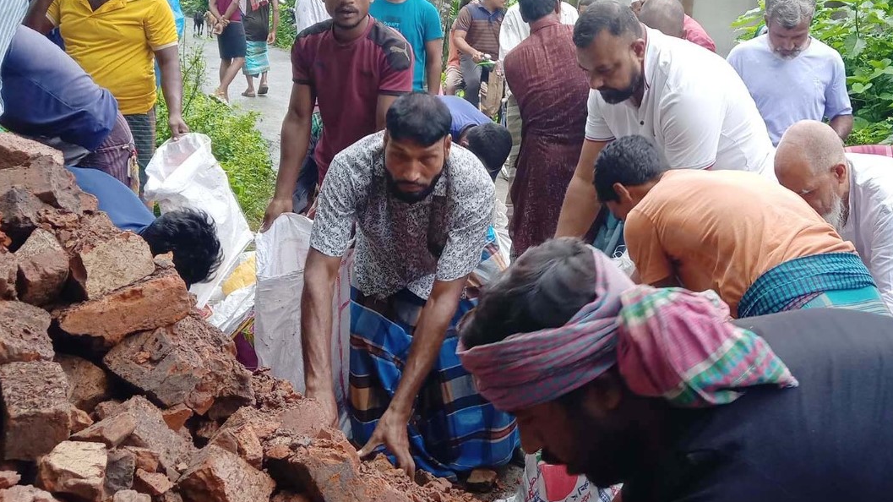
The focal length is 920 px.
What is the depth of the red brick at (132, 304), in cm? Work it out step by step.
Endpoints: (62, 333), (185, 286)
True size: about 38.2 cm
Size in the image = sqrt((185 - 62)^2 + (333 - 286)^2) = 132 px
Distance = focal length * true size / size in the image = 920 * 38.2 / 132 = 266.2 cm
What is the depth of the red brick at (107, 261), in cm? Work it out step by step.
Endpoints: (71, 279), (148, 246)
True size: about 24.7 cm
Size in the image = sqrt((148 - 71)^2 + (279 - 246)^2) = 84 px
Distance = focal length * true size / size in the image = 920 * 24.7 / 84 = 270.5 cm
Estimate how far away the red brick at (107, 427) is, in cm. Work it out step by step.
Endpoints: (71, 439), (129, 411)
True size: about 16.0 cm
Size in the image = sqrt((129 - 71)^2 + (439 - 411)^2) = 64 px
Distance = focal length * true size / size in the image = 920 * 16.0 / 64 = 230.0 cm
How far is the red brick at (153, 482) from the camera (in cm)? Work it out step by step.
Endpoints: (134, 478), (173, 486)
True size: about 9.6 cm
Size in the image = sqrt((173 - 134)^2 + (486 - 478)^2) = 40 px
Distance = focal length * true size / size in the image = 920 * 9.6 / 40 = 220.8 cm
